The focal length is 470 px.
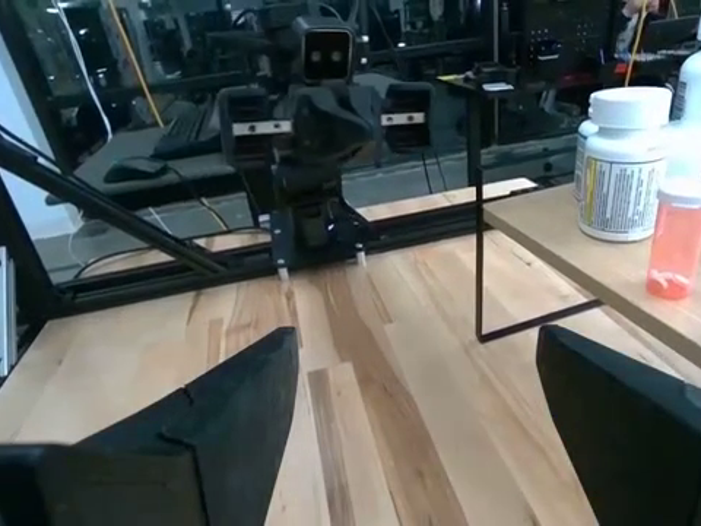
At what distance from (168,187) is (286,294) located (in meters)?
0.482

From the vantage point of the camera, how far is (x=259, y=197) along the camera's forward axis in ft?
3.036

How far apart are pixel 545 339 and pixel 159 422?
7.8 cm

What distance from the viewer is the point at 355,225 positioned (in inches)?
26.44

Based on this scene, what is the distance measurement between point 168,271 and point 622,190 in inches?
22.28

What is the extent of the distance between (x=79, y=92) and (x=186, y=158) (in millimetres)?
2756

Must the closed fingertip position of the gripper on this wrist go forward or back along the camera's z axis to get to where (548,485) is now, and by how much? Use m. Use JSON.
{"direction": "forward", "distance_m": 0.207}

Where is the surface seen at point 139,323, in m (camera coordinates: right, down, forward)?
(-0.251, 0.072, 0.581)

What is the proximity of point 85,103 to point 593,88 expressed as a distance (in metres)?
3.136

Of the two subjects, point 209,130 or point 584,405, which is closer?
point 584,405

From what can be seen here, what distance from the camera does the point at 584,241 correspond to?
31.3cm

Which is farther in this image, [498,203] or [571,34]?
[571,34]

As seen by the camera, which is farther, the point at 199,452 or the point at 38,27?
the point at 38,27

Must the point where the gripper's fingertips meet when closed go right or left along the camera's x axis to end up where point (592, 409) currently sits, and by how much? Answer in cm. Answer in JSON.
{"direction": "right", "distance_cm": 2.5}

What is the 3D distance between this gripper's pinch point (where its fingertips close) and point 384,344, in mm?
380

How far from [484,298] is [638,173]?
0.263 meters

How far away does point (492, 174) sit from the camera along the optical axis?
320.2 centimetres

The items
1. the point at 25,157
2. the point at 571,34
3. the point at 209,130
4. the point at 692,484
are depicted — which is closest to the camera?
the point at 692,484

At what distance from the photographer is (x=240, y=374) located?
0.261ft

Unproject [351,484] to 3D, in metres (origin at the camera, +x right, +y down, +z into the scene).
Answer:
(0.001, 0.160, 0.342)

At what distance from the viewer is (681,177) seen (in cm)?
31.5

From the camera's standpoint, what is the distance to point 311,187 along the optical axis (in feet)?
2.054

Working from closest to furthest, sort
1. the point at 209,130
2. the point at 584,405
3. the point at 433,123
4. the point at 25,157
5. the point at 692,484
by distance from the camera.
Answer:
the point at 692,484
the point at 584,405
the point at 433,123
the point at 25,157
the point at 209,130

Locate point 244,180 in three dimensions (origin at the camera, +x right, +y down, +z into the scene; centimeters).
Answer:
(-20.8, -16.4, 95.3)

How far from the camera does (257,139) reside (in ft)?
1.348

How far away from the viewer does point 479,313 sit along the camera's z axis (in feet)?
1.485

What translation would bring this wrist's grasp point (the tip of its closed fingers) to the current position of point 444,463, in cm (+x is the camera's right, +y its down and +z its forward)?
(5.2, 13.0, 23.6)
